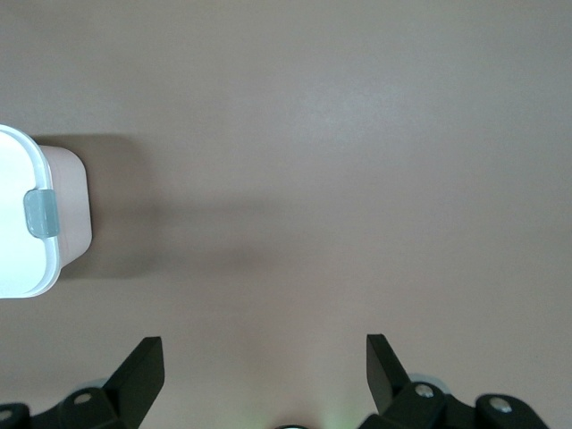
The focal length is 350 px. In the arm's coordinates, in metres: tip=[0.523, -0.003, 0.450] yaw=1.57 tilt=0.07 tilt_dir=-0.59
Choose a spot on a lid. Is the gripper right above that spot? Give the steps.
Lid: at (29, 209)
Where the gripper would land: (289, 205)
Error right in the picture: about -0.339 m
Error up in the picture: about 0.020 m
Picture right, in the arm's axes = (cos(yaw), sin(yaw)) = (cos(1.57), sin(1.57)) = (0.001, 1.000)
Picture up, in the arm's axes = (-sin(yaw), cos(yaw)) = (-1.000, 0.001)
Move = error right * picture right + error up * picture up = -0.339 * (0.001, 1.000) + 0.020 * (-1.000, 0.001) = (-0.020, -0.339) m
Goal = tip + move = (0.523, -0.003) + (-0.020, -0.339) = (0.503, -0.342) m
Length of the move = sqrt((-0.020)^2 + (-0.339)^2) = 0.340 m
Lined up (within 0.02 m)? 0.340 >= 0.02, so no
